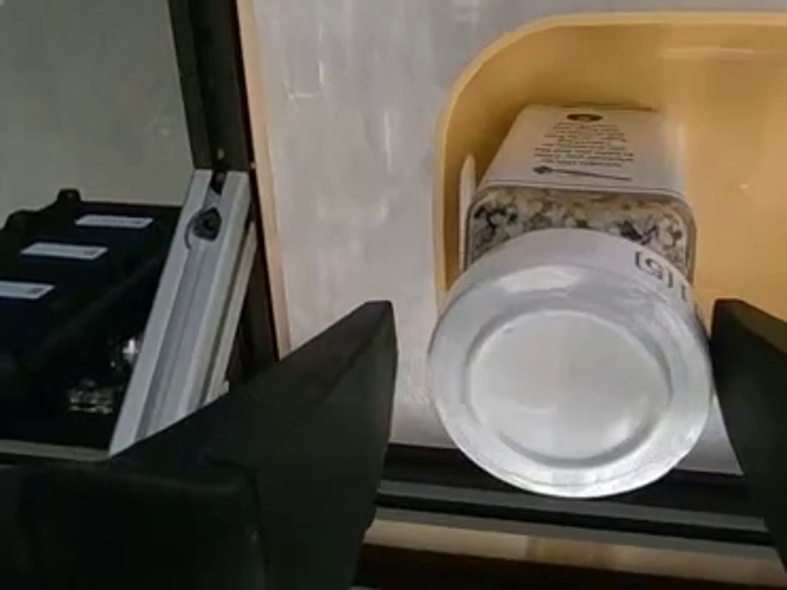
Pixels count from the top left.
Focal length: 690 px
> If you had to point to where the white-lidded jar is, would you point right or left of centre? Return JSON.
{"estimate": "right"}
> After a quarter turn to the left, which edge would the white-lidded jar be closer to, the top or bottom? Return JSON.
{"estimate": "top"}
